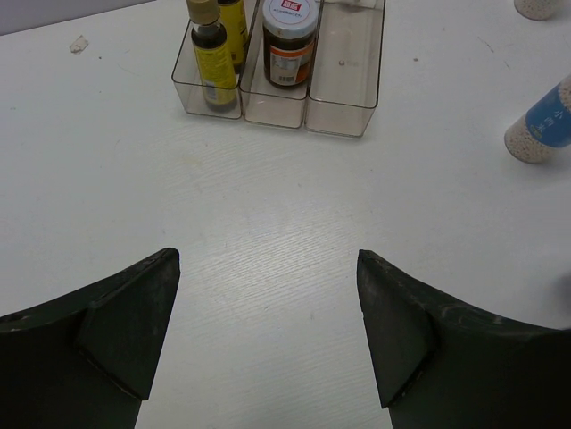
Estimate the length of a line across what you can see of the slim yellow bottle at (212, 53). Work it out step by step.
Real size ≈ 3.6 cm
Edges: (196, 57), (229, 50)
Size in the image = √((229 − 196)² + (57 − 50)²) = 34 px
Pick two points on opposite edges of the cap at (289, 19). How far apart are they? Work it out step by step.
Real size ≈ 5.9 cm
Edges: (263, 19), (317, 19)
Size in the image = 317 − 263 = 54 px
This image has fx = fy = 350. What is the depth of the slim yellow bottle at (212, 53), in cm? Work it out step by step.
Depth = focal length × real size ÷ size in the image = 350 × 3.6 ÷ 34 = 37.1 cm
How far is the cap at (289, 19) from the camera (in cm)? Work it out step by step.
Depth = focal length × real size ÷ size in the image = 350 × 5.9 ÷ 54 = 38.2 cm
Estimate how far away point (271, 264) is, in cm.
39.0
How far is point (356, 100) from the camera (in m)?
0.461
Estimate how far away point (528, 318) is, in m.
0.372
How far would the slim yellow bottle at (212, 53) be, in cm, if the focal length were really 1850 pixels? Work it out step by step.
Depth = focal length × real size ÷ size in the image = 1850 × 3.6 ÷ 34 = 195.9 cm
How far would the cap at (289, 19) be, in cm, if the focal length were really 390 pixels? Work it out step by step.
Depth = focal length × real size ÷ size in the image = 390 × 5.9 ÷ 54 = 42.6 cm
